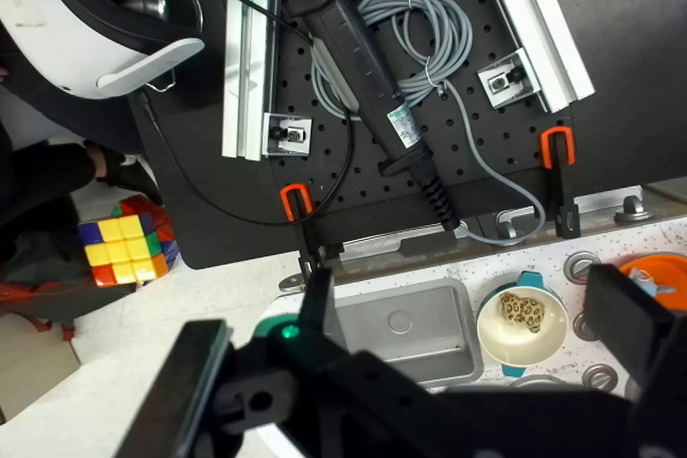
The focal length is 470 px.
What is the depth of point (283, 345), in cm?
10.6
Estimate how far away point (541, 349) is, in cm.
65.0
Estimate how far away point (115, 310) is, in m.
1.505
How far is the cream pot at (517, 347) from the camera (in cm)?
64.6
